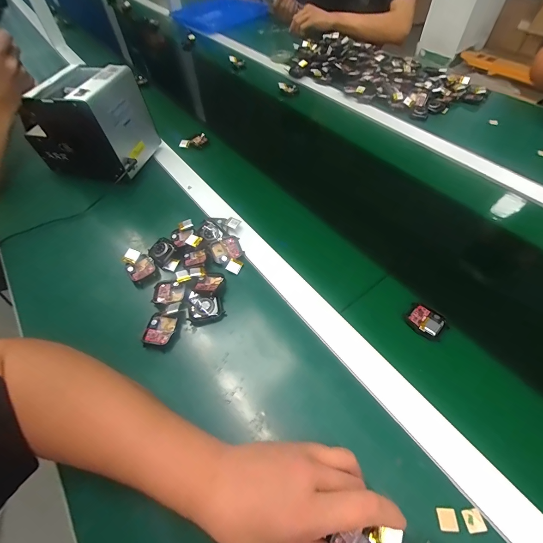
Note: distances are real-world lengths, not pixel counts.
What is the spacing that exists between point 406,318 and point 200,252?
294mm

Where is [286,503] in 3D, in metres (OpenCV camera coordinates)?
(0.010, 0.167, 0.210)

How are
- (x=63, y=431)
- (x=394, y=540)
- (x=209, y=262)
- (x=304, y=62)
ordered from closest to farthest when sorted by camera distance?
(x=394, y=540), (x=63, y=431), (x=209, y=262), (x=304, y=62)

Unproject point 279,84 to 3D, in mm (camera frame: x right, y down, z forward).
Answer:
(20, -466, 727)

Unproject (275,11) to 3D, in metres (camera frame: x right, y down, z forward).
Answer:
(0.014, -0.924, 1.038)

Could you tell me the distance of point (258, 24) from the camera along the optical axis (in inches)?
42.35

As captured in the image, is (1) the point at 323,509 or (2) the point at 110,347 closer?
(1) the point at 323,509

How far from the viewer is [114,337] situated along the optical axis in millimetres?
370

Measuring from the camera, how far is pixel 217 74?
1226mm

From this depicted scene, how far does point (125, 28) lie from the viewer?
1.644 meters

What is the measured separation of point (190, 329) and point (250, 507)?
20.5 centimetres

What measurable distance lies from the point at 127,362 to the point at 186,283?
118mm

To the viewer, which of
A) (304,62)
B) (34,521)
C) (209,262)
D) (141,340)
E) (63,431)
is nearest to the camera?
(63,431)

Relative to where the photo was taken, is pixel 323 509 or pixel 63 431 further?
pixel 63 431

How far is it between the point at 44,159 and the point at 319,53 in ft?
2.341

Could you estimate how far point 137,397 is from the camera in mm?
282

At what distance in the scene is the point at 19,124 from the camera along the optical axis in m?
0.574

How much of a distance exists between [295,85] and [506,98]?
1.651 feet

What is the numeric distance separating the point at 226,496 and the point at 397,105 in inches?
30.58

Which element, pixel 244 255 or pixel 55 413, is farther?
pixel 244 255

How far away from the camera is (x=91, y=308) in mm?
390

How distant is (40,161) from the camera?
0.545m

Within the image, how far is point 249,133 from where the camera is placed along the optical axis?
38.36 inches
